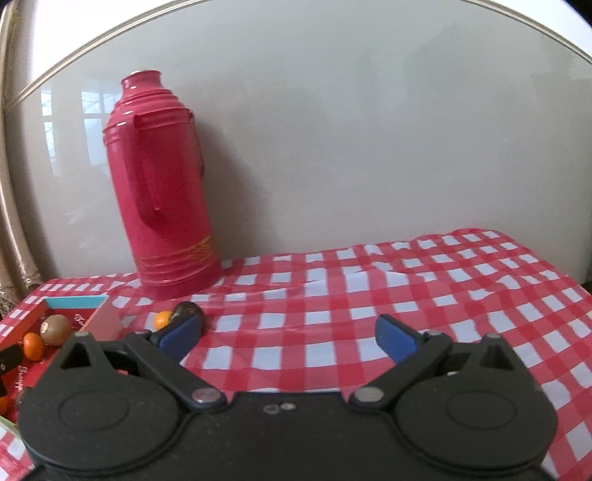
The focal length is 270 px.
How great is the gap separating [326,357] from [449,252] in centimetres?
31.2

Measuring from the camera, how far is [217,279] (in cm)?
45.3

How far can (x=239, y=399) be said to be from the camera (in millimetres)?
55

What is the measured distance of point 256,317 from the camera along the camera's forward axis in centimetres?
34.7

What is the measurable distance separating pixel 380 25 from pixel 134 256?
1.977 ft

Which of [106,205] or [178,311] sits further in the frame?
[106,205]

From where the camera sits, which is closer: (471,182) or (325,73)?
(325,73)

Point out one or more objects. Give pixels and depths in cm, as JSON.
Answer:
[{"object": "red-and-white checked tablecloth", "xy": [425, 295], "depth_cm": 33.0}]

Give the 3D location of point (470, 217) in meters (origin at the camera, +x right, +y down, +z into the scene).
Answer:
(0.389, -0.072, 0.496)

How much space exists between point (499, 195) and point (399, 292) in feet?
1.280

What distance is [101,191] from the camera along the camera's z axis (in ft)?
1.646

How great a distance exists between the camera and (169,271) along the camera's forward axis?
0.390m

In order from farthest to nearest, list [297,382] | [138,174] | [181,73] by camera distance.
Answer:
1. [181,73]
2. [138,174]
3. [297,382]

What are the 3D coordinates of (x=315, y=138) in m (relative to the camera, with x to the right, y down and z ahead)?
(0.047, -0.199, 0.458)

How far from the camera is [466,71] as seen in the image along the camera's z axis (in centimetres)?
38.0

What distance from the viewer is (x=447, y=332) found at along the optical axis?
26.2 cm

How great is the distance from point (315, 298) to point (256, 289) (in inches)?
3.67

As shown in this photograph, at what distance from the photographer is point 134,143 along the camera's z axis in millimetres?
283
